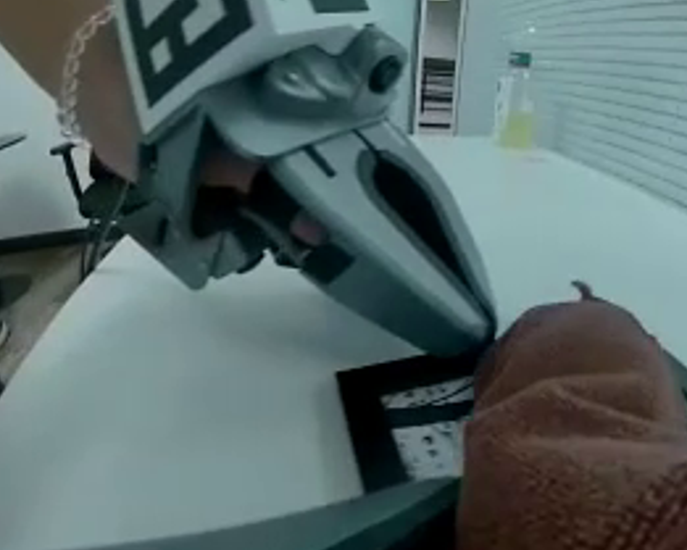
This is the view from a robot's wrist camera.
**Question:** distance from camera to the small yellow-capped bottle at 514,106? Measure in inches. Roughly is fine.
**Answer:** 26 inches

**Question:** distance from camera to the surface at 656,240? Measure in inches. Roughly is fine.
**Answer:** 12 inches

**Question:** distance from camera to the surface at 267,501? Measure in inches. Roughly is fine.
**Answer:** 6 inches

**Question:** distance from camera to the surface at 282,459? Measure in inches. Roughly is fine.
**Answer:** 6 inches

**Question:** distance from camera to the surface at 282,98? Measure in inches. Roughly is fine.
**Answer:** 5 inches

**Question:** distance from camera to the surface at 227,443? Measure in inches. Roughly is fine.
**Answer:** 7 inches

